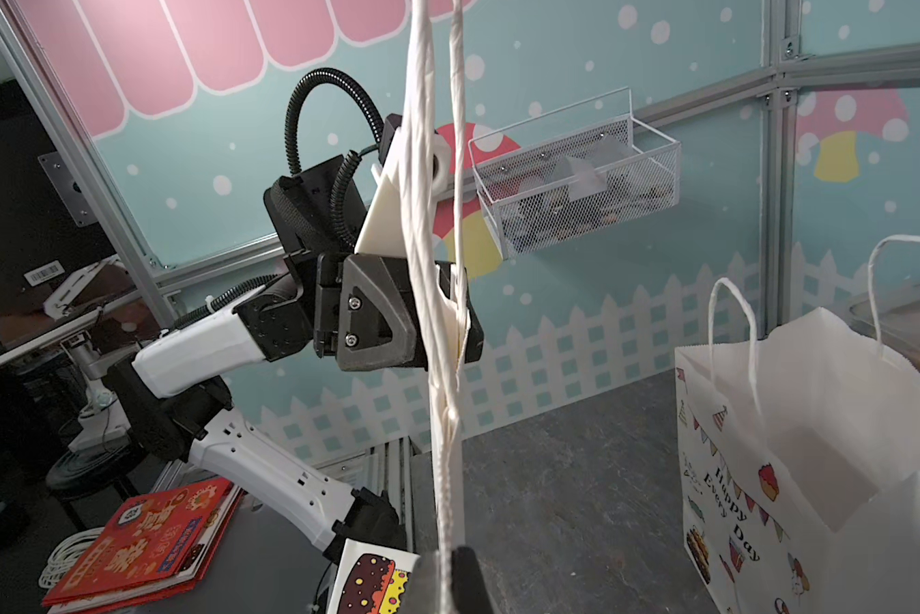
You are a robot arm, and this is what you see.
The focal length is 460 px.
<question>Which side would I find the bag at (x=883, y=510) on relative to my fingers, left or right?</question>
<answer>Right.</answer>
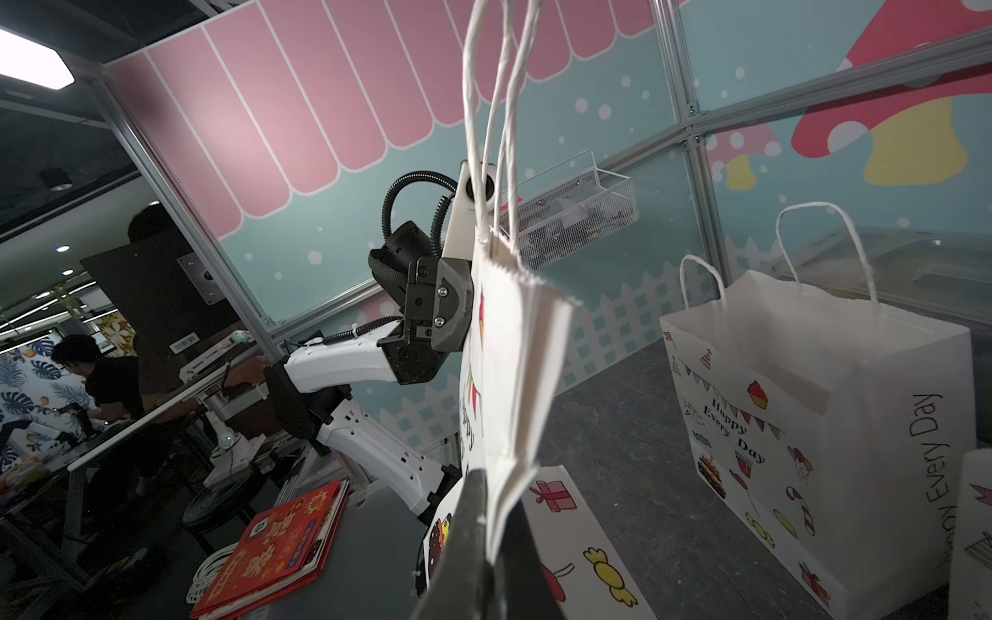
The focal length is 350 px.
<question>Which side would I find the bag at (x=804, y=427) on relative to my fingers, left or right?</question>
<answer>Right.</answer>
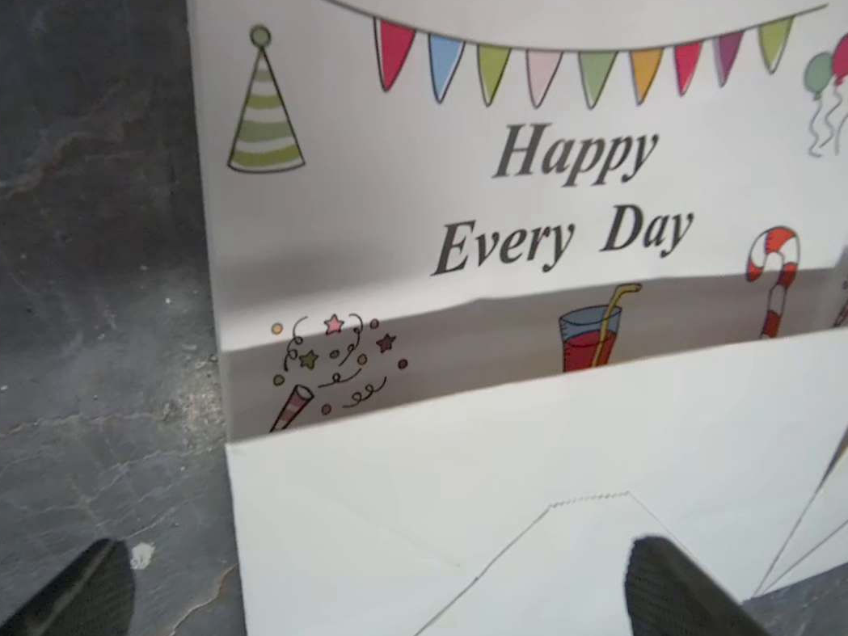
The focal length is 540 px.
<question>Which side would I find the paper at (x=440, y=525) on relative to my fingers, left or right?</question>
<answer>Right.</answer>
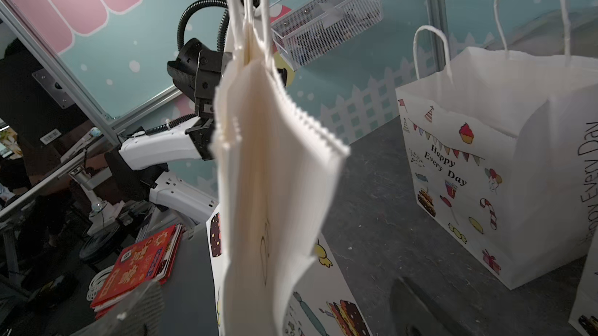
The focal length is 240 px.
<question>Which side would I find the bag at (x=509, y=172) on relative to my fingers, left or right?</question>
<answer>Right.</answer>
